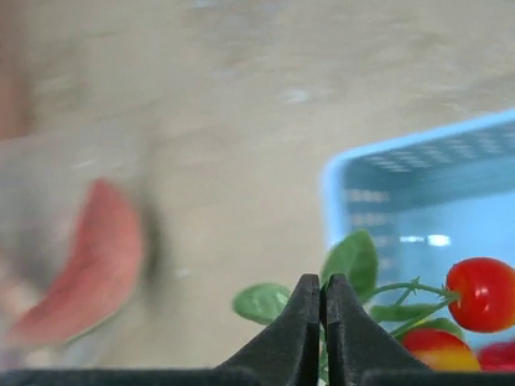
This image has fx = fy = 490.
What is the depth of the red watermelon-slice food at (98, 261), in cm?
39.9
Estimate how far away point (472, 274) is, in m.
0.249
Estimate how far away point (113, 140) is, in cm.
46.0
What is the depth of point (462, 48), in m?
0.322
